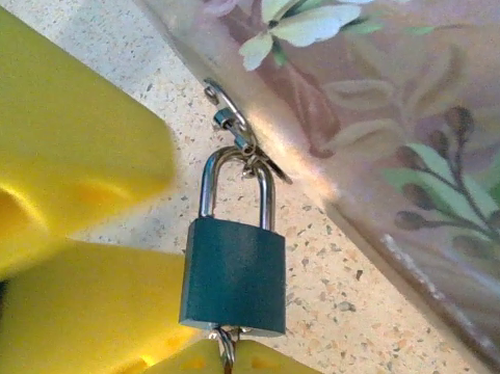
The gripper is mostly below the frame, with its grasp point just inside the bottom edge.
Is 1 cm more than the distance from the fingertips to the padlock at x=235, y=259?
No.
